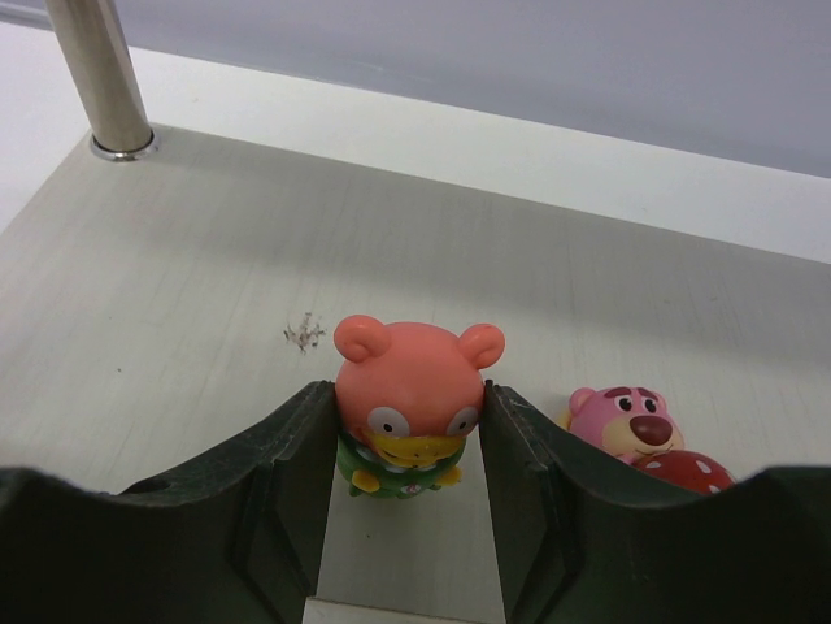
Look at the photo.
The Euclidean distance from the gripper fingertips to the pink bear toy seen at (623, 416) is 7cm.
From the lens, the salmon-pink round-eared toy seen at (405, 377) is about 13cm away.
